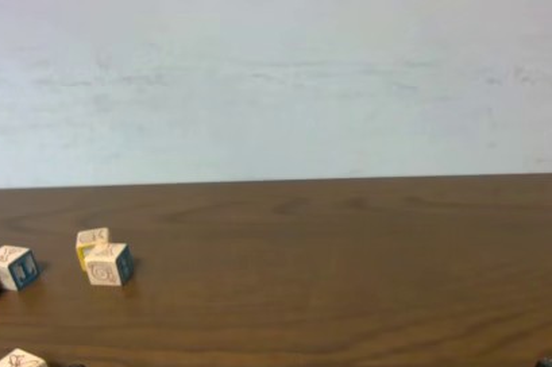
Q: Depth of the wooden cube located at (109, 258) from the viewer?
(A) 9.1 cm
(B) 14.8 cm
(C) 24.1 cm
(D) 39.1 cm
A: D
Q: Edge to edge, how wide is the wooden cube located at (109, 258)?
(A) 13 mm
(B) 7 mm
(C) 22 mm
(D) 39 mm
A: D
